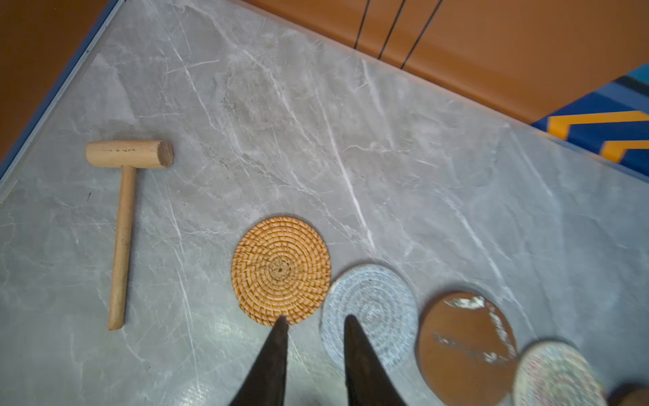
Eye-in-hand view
(1) Give the up/down error between the gripper's forward axis and the round woven rattan coaster at (555, 379), measured in the wrist camera view. (Unit: mm)
Solution: 186 millimetres down
(2) Distance of the round woven rattan coaster at (555, 379) from the lens? (Unit: mm)
Solution: ~246 millimetres
(3) Which side of the fingers is the round woven rattan coaster at (555, 379) on, and how far over? (Unit: mm)
Solution: 260 millimetres to the right
